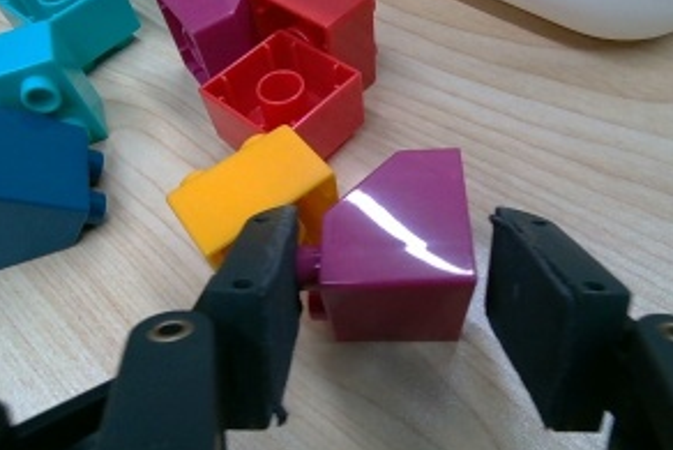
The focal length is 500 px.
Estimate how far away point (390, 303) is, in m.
0.088
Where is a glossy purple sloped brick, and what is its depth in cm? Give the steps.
Pixel: (402, 245)
Endpoints: (321, 244), (473, 244)
Apparent size = 473 - 321 = 152 px
Physical size ≈ 2.6 cm
Depth = focal length · physical size / apparent size = 500 · 2.6 / 152 = 8.6 cm
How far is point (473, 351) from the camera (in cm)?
11.4
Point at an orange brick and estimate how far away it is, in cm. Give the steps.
Pixel: (250, 192)
Endpoints: (195, 244), (327, 164)
Apparent size = √((327 - 195)² + (244 - 164)²) = 154 px
Physical size ≈ 2.8 cm
Depth = focal length · physical size / apparent size = 500 · 2.8 / 154 = 9.1 cm
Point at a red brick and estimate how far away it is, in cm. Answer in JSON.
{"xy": [286, 84], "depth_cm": 13.8}
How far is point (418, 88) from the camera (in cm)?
15.9
